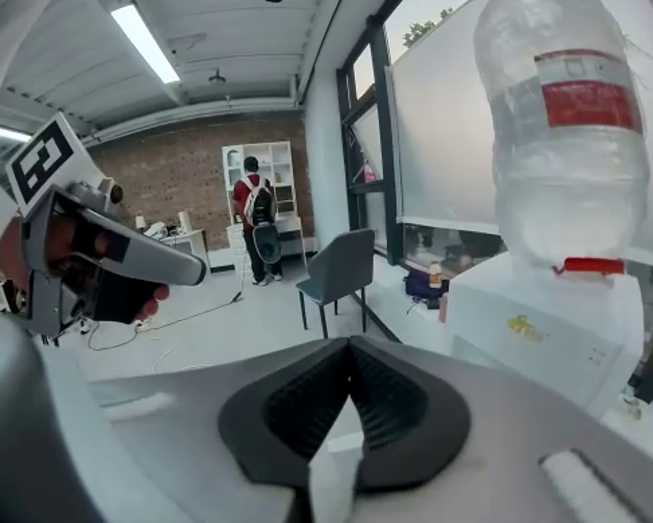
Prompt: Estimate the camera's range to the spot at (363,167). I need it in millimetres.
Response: 2091 millimetres

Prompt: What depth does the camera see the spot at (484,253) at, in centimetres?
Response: 87.4 centimetres

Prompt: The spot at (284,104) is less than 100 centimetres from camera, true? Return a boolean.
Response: False

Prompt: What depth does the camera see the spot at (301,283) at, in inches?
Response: 57.7 inches

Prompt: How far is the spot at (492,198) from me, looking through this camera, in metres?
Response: 0.737 metres

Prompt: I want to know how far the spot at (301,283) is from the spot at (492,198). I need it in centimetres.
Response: 128.0 centimetres

